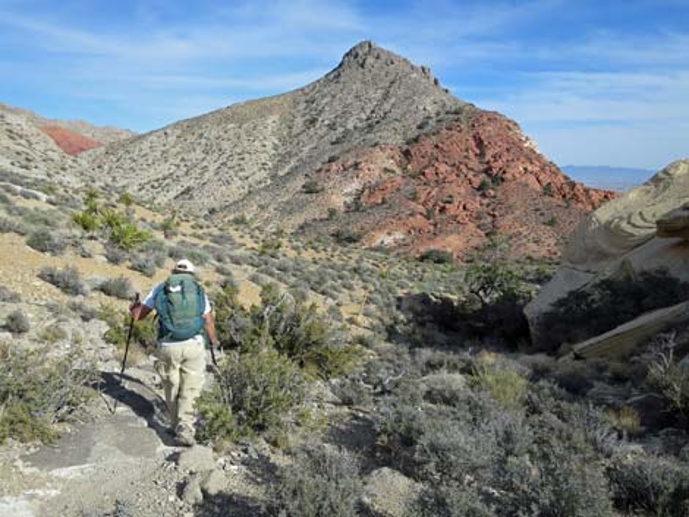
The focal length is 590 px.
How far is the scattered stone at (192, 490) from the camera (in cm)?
447.3
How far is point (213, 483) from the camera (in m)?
4.613
